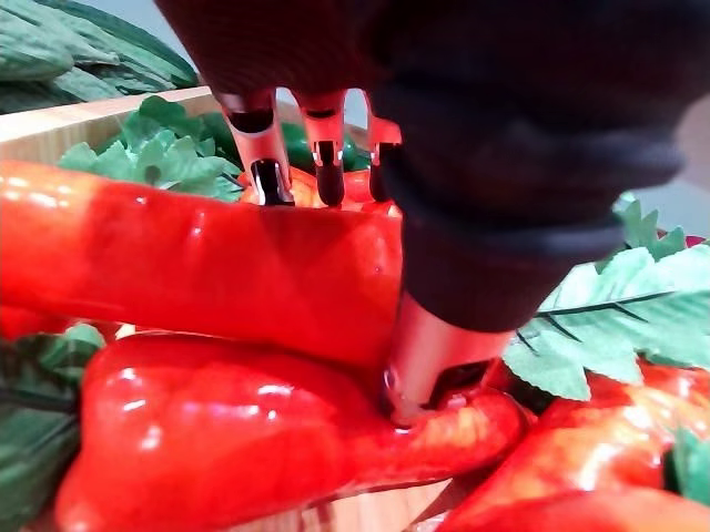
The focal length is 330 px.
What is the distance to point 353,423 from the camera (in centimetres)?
10.5

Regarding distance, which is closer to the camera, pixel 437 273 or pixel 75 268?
pixel 437 273

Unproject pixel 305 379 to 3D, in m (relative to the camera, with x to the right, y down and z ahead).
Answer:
(-0.018, 0.033, 0.105)

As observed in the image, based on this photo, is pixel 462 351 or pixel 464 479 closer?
pixel 462 351

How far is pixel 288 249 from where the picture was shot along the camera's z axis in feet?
0.337

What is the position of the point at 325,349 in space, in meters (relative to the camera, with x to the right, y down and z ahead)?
(-0.012, 0.024, 0.107)

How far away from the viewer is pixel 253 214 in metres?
0.105

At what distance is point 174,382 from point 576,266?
0.103 metres

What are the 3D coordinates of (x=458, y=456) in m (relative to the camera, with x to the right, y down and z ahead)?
(0.034, 0.064, 0.120)

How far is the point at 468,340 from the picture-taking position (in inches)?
3.01

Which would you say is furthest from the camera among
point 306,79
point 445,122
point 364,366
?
point 364,366

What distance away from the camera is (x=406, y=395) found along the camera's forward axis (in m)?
0.096

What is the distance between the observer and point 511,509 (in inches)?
3.70

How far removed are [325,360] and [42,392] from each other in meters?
0.081

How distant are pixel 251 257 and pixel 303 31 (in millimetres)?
60

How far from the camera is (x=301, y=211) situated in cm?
10.8

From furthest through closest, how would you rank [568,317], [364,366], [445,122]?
1. [568,317]
2. [364,366]
3. [445,122]

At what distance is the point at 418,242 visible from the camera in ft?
0.215

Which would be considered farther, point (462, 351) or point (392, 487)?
point (392, 487)

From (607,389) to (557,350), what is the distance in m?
0.023

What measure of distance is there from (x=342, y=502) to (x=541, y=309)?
0.121 meters

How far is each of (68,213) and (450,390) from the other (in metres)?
0.119

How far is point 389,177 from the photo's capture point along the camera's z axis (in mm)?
65
